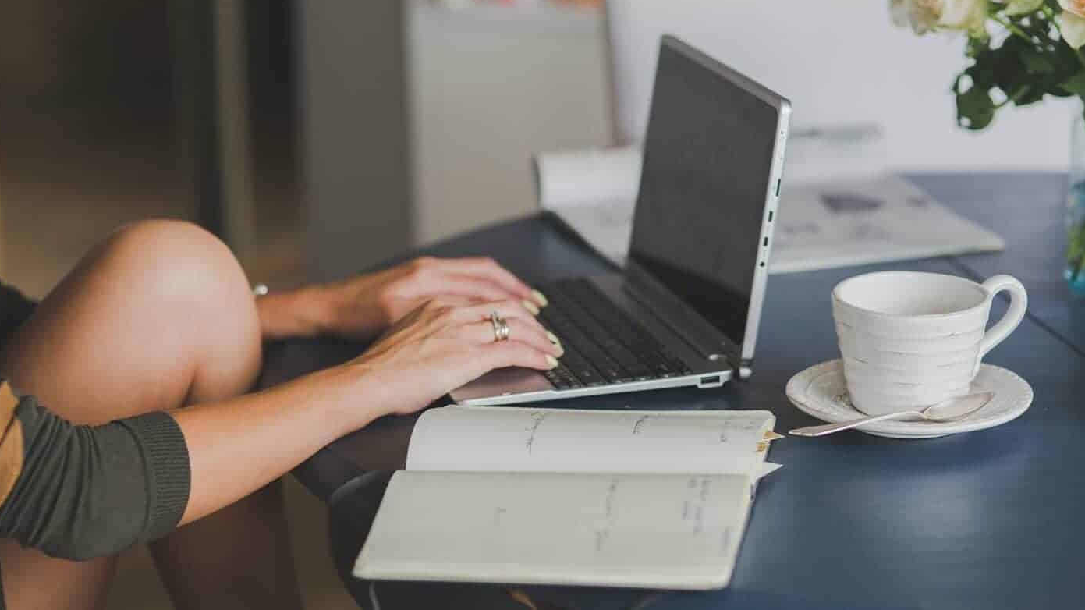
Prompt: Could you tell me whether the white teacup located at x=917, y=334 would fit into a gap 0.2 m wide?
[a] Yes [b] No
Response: a

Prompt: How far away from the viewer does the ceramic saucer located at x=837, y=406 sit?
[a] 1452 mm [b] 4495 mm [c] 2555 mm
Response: a

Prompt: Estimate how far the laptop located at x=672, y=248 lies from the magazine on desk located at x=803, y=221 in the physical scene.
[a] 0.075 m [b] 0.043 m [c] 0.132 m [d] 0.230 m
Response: d

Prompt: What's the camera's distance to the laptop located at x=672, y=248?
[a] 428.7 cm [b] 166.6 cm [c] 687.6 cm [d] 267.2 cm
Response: b

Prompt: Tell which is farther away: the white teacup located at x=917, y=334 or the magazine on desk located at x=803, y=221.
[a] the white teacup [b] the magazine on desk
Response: b

